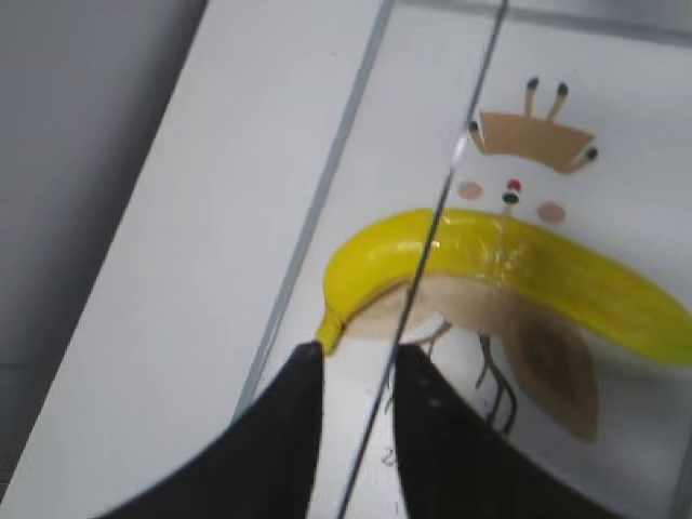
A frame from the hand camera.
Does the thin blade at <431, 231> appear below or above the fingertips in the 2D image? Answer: Above.
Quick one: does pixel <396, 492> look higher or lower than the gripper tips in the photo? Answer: Lower.
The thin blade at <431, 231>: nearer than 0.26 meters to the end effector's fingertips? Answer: Yep.
